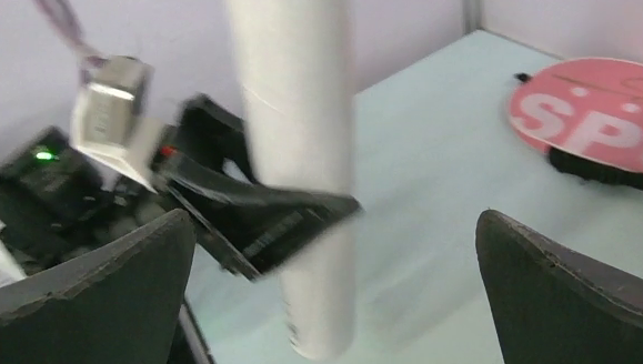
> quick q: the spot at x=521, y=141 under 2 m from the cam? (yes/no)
Yes
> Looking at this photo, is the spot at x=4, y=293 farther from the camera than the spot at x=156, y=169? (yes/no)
No
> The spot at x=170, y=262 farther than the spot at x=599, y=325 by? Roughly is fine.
The spot at x=170, y=262 is more remote from the camera than the spot at x=599, y=325 by 0.05 m.
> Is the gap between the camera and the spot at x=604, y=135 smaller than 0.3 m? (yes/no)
No
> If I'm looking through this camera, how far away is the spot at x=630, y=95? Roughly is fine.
Relative to the camera, the spot at x=630, y=95 sits at a depth of 0.66 m.
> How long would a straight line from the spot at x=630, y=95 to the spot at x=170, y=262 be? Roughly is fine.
The spot at x=630, y=95 and the spot at x=170, y=262 are 0.73 m apart.
